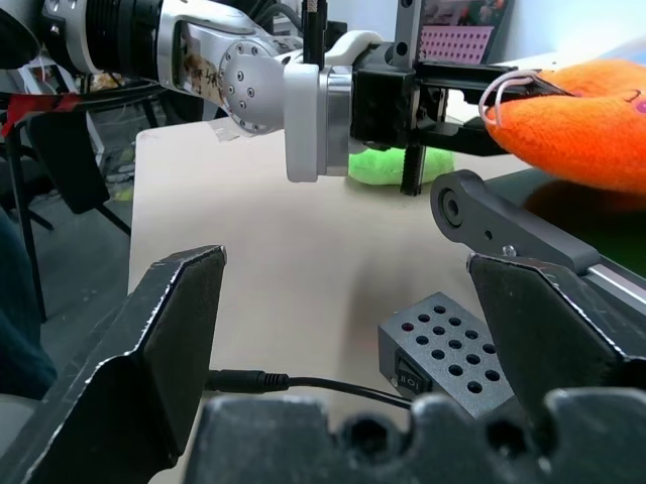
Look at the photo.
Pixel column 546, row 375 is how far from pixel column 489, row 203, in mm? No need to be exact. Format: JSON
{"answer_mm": 131}
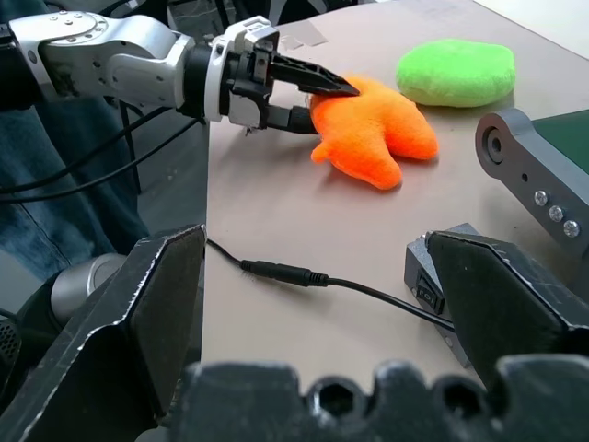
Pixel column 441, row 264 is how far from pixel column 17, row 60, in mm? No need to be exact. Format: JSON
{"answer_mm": 331}
